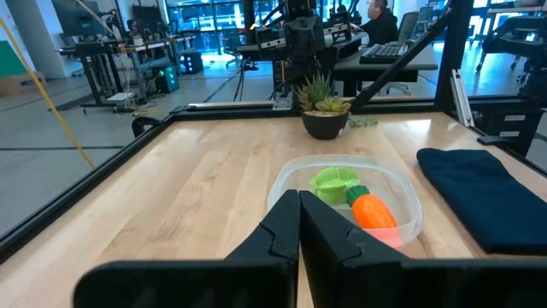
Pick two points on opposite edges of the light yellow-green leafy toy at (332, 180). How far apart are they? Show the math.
Actual size ≈ 4.5 cm
Endpoints: (322, 170), (346, 194)
Size in the image = √((346 - 322)² + (194 - 170)²) = 34 px
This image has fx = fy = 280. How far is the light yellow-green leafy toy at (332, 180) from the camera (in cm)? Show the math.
Distance from the camera = focal length · actual size / size in the image = 280 · 4.5 / 34 = 37.1 cm
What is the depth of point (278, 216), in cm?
8.1
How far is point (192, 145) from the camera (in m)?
0.616
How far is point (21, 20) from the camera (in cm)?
463.4
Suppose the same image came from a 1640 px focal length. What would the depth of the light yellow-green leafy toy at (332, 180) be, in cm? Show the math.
Distance from the camera = focal length · actual size / size in the image = 1640 · 4.5 / 34 = 217.1 cm
